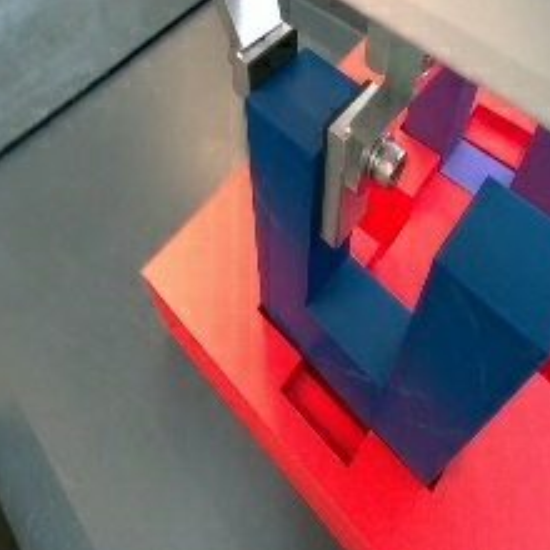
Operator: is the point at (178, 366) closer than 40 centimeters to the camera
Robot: Yes.
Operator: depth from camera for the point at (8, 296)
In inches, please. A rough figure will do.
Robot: 11 inches.
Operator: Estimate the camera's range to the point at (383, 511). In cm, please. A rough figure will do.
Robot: 16 centimeters.
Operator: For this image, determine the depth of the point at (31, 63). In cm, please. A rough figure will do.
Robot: 36 centimeters.
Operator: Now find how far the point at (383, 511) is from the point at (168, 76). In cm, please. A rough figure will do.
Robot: 35 centimeters.
